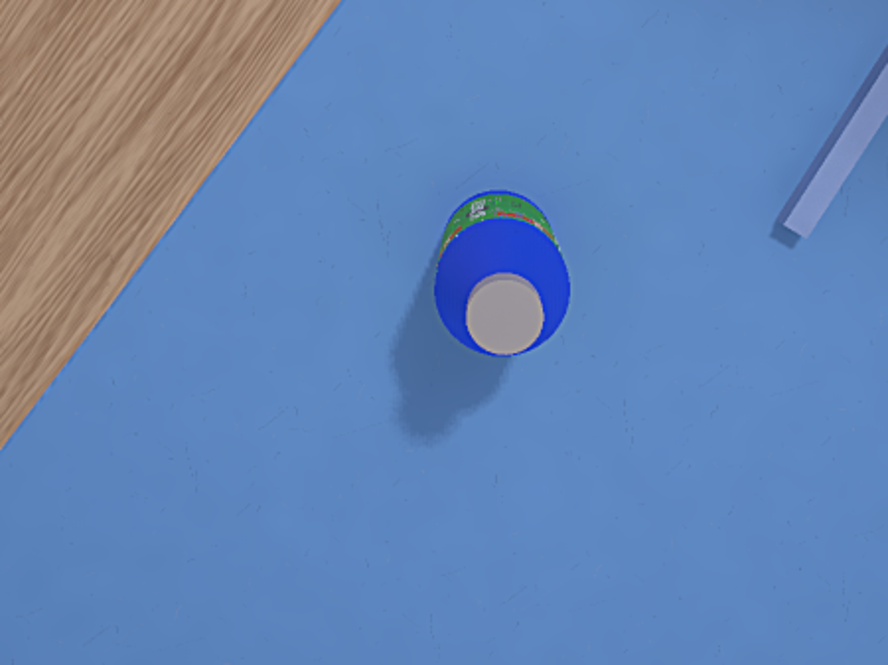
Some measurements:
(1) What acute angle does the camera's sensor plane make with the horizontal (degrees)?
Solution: 15
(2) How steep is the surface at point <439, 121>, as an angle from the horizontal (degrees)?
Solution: 0
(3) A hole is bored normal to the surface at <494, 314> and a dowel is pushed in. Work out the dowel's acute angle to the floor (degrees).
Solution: 90
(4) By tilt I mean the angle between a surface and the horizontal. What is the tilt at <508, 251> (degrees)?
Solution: 62
